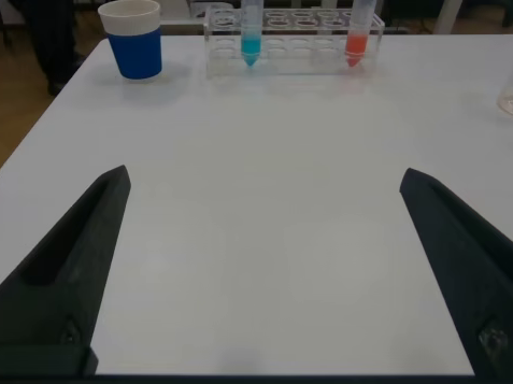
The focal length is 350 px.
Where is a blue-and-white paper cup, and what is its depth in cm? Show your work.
Location: (140, 53)
Opposite edges: (109, 40), (159, 38)
Apparent span = sqrt((159 - 109)^2 + (40 - 38)^2) = 50 px
True span ≈ 6.4 cm
Distance = focal length * true span / apparent span = 350 * 6.4 / 50 = 44.8 cm
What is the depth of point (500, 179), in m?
0.336
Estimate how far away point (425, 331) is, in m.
0.227
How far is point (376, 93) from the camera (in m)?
0.463
